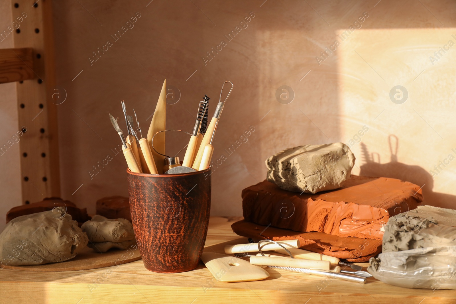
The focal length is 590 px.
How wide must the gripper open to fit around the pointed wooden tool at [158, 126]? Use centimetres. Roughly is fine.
about 2cm

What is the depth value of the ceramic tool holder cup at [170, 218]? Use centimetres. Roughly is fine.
about 67cm

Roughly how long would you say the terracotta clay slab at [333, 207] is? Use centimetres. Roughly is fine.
about 23cm

